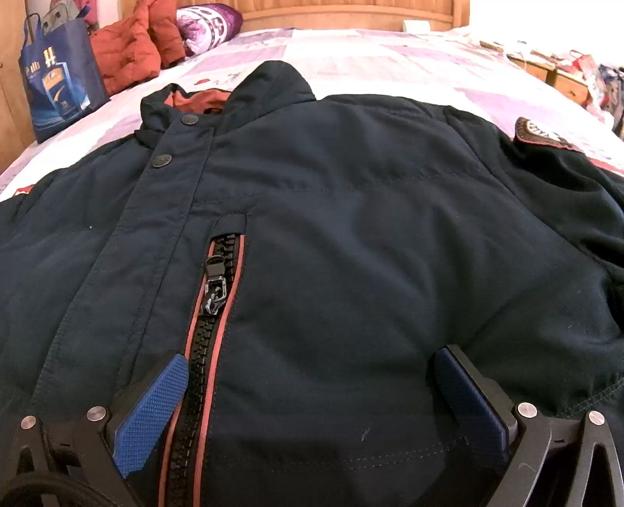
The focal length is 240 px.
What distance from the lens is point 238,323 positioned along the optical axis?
0.101 m

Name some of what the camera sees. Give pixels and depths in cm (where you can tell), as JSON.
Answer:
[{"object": "bed", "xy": [351, 51]}, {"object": "navy jacket", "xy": [351, 242], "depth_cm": 11.4}]

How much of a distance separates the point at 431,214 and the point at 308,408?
109mm

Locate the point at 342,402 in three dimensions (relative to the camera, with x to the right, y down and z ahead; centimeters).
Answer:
(1.3, 5.6, 8.4)

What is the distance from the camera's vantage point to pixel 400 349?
0.091m

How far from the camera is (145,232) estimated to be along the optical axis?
12.9cm

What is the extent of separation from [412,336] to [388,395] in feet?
0.087

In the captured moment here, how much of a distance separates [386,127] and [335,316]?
0.443 feet

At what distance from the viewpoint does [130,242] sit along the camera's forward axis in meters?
0.124

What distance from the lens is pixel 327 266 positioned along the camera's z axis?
108mm

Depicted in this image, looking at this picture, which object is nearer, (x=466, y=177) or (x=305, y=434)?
(x=305, y=434)

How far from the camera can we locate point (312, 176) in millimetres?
141

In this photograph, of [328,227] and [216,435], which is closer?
[216,435]

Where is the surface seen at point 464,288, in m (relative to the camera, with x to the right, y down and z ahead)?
(0.072, 0.014, 0.099)

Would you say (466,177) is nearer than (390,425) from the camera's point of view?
No

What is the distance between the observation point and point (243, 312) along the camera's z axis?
103 millimetres

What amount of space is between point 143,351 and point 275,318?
0.229 feet

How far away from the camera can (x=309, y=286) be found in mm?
105
